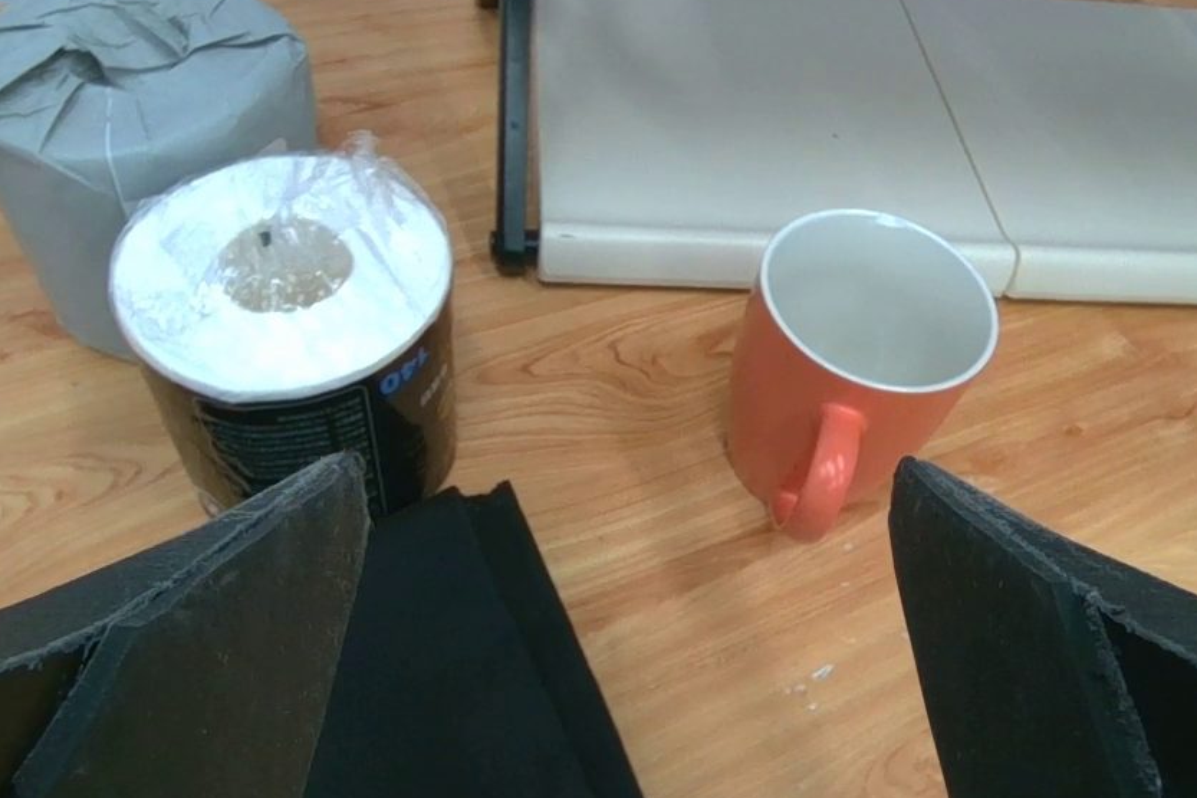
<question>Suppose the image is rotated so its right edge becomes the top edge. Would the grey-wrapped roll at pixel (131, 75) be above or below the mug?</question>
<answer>below</answer>
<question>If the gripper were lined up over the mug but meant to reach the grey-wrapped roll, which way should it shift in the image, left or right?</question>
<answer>left</answer>
